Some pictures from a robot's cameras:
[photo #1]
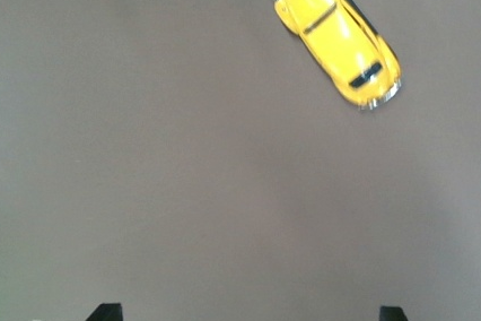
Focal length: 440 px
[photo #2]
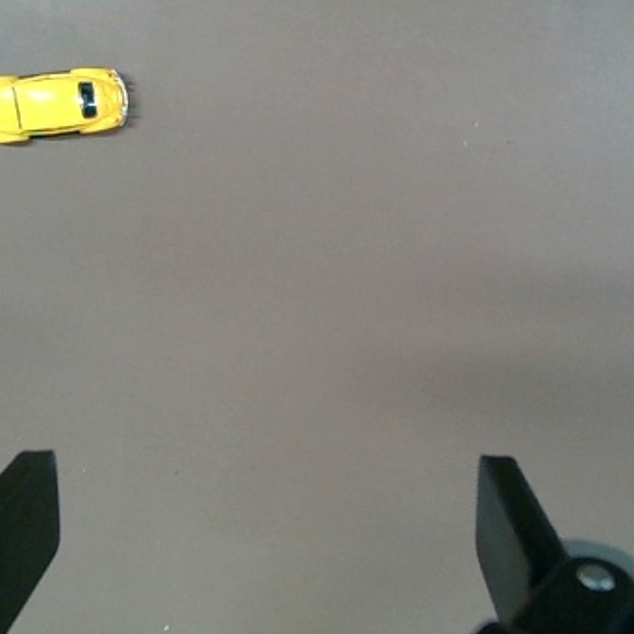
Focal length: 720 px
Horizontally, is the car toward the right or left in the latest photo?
left

